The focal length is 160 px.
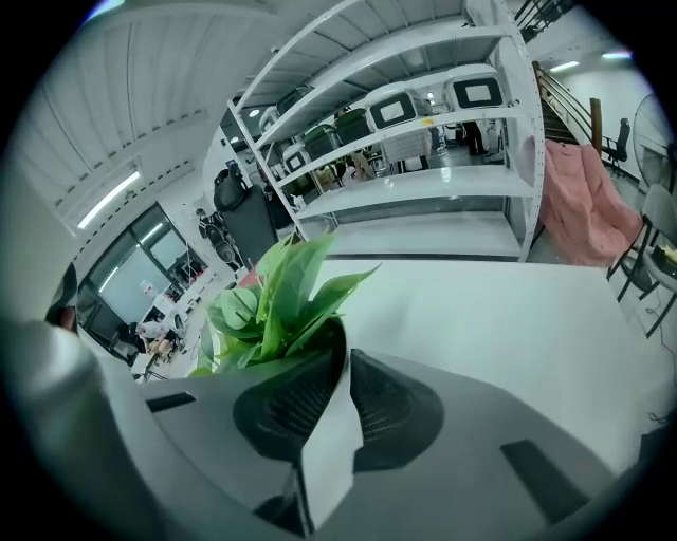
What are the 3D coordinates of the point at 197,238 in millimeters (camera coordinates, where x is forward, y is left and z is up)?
(2854, 3321, 781)

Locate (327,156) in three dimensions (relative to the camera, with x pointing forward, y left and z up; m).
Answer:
(0.987, 0.108, 0.825)

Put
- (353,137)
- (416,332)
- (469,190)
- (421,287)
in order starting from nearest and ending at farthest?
(416,332) → (421,287) → (469,190) → (353,137)

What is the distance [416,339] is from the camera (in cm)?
18.5

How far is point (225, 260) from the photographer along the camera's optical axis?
3.102 meters

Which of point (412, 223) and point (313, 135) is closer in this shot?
point (313, 135)

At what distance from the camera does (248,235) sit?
76.1 centimetres

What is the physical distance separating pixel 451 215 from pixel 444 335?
1633mm

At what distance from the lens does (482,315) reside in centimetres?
16.3

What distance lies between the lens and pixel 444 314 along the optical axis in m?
0.191

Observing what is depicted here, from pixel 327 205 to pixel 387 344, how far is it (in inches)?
56.88

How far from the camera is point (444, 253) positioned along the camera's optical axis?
3.534 ft

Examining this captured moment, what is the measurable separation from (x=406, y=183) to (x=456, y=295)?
1.227 m

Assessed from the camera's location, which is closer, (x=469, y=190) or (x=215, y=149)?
(x=469, y=190)

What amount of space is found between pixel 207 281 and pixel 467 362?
4.457 metres

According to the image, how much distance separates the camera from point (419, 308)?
0.215 metres

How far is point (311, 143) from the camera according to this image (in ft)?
3.537
